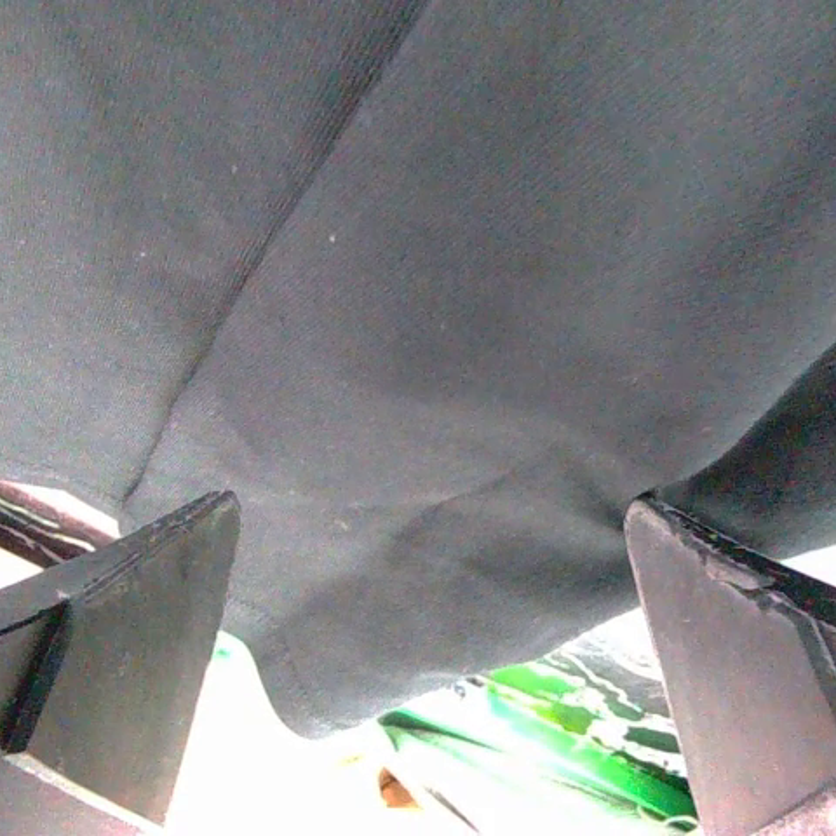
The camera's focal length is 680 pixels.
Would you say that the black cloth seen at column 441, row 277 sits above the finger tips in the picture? yes
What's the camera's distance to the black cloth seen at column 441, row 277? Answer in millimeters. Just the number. 118
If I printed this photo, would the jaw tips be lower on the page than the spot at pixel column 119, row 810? no
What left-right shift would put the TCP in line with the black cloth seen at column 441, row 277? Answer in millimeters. 2 to the right
